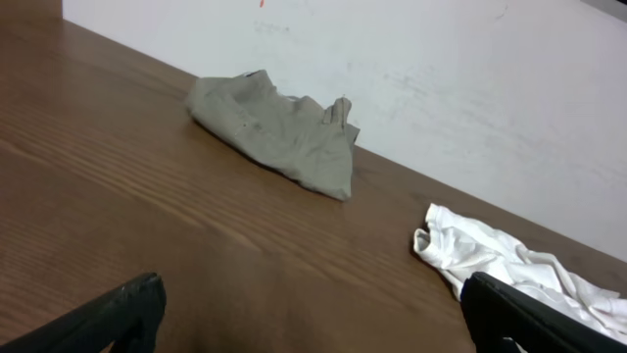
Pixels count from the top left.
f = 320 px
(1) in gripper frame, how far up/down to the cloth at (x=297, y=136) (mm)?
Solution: Down: 78 mm
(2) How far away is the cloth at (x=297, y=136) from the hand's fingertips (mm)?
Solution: 379 mm
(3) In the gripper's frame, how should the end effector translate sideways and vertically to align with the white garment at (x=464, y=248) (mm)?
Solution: Right: 194 mm, down: 192 mm
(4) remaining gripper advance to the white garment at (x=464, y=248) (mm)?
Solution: 259 mm
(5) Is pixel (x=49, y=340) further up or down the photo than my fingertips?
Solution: Down
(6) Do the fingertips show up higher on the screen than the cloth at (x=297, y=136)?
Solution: No
